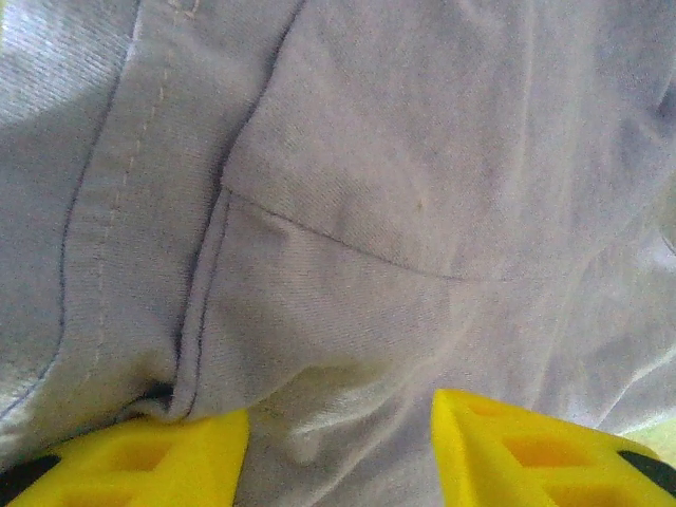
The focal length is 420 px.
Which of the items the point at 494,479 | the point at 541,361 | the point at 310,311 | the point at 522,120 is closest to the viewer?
the point at 494,479

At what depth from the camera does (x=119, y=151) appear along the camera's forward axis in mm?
66

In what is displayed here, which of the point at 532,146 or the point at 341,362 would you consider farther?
the point at 532,146

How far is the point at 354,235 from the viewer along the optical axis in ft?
0.292

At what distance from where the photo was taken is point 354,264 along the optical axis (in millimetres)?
91

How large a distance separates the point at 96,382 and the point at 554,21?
146 mm

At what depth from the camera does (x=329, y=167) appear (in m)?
0.083

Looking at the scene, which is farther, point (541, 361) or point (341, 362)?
point (541, 361)

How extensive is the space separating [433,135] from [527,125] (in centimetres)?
3.8

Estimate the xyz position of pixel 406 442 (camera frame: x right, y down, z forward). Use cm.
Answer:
(2.2, 5.4, 12.0)

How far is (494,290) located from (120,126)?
0.357 feet

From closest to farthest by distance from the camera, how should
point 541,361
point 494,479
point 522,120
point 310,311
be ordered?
1. point 494,479
2. point 310,311
3. point 522,120
4. point 541,361

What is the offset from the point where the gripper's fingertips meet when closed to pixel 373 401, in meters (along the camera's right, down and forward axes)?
(0.010, 0.001, 0.010)

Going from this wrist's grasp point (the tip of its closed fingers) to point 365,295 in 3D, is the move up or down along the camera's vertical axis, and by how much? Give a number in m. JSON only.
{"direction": "up", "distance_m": 0.026}

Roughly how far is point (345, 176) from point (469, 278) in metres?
0.054

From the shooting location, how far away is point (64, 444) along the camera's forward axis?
0.222 feet

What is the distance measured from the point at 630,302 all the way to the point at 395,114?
0.165 meters

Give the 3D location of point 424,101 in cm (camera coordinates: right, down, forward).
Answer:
(2.2, -3.7, 9.9)

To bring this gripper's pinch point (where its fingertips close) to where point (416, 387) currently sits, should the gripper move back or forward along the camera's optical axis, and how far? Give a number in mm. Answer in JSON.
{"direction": "forward", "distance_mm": 26}

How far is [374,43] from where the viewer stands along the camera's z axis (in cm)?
8.9

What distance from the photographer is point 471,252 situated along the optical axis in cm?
11.6

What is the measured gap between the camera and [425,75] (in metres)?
0.098

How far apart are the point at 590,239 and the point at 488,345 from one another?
0.196 ft

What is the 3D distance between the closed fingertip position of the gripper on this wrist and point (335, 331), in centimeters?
2.0

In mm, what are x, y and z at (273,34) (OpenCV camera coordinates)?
(-11, -43, 80)

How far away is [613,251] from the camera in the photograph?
0.175 meters
